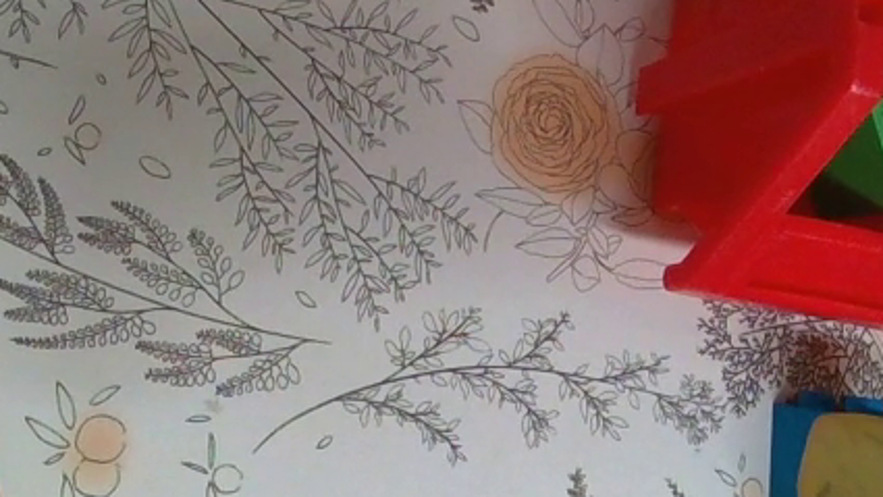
> If something struck the blue lego located at x=792, y=416 on its right as seen in the photo, would the blue lego located at x=792, y=416 move toward the middle or the edge of the frame?
the middle
> Gripper yanks the blue lego located at x=792, y=416 sideways, camera view: which way does it go, left or right?
left
